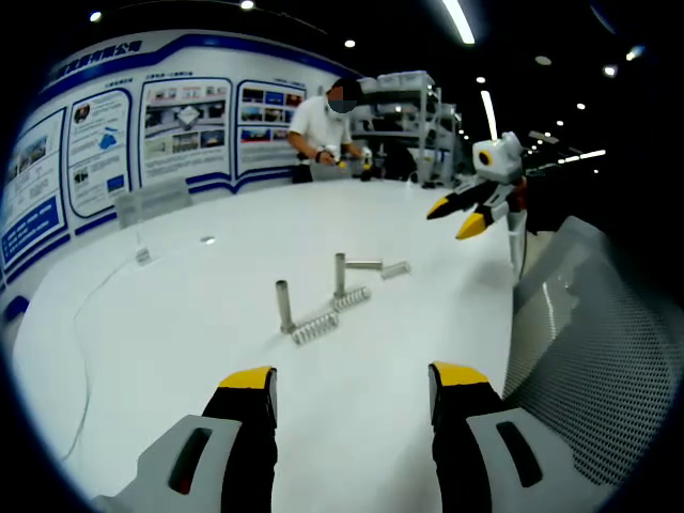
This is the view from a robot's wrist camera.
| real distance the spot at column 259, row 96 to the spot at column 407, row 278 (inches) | 101.2 |
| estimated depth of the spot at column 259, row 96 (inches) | 71.9 |
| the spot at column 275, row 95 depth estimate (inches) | 77.5 |
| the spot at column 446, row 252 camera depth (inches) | 17.1 |
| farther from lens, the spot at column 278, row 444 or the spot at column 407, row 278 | spot at column 407, row 278 |
